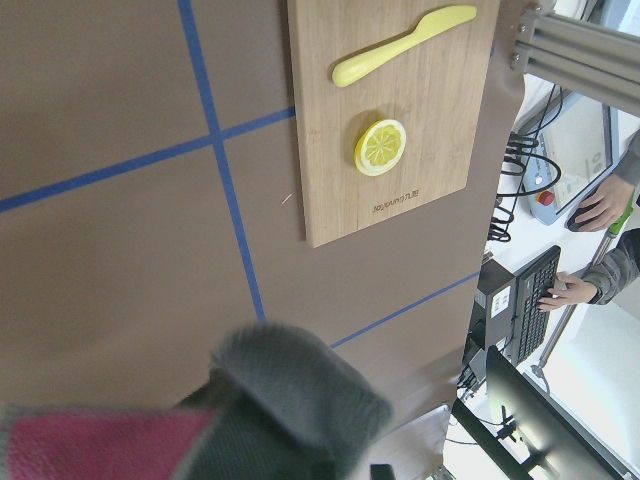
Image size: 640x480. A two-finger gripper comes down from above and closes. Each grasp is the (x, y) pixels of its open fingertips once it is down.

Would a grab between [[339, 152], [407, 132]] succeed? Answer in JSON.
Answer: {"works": true}

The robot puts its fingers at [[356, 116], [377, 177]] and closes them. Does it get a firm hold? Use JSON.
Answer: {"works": true}

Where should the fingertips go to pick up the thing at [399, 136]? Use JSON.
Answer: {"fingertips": [[351, 176], [398, 110]]}

